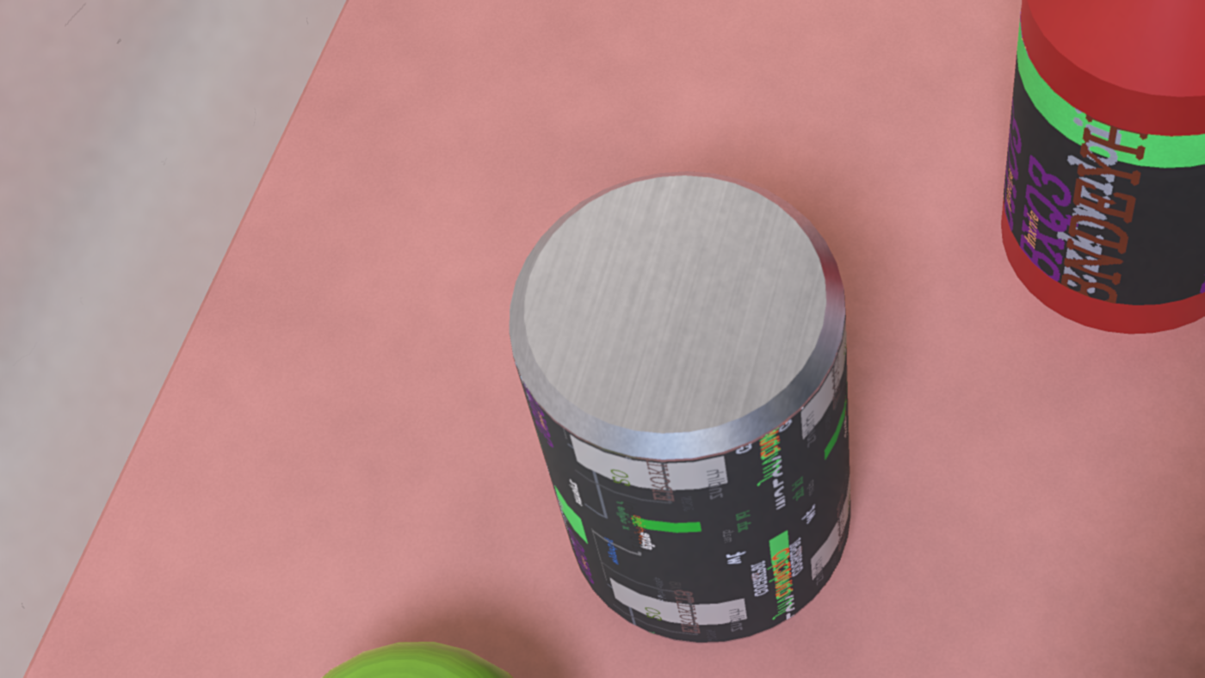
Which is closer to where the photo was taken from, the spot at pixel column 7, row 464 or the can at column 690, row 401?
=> the can at column 690, row 401
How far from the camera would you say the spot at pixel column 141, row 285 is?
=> approx. 65.4 cm
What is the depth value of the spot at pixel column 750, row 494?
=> approx. 44.1 cm
